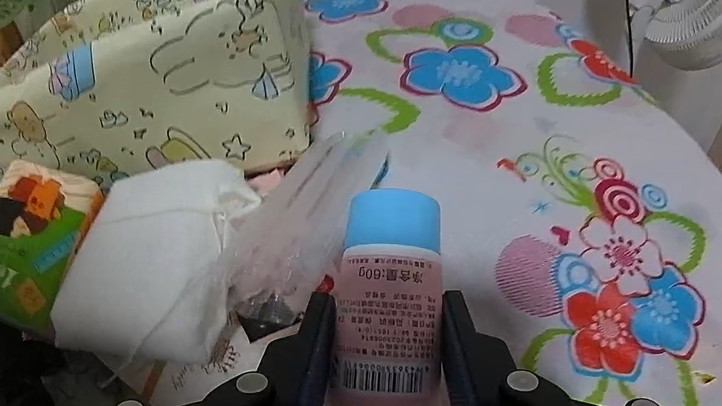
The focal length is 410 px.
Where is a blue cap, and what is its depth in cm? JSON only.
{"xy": [397, 217], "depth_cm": 10.5}
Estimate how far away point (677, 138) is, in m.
0.204
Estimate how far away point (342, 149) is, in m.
0.197
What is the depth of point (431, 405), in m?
0.095
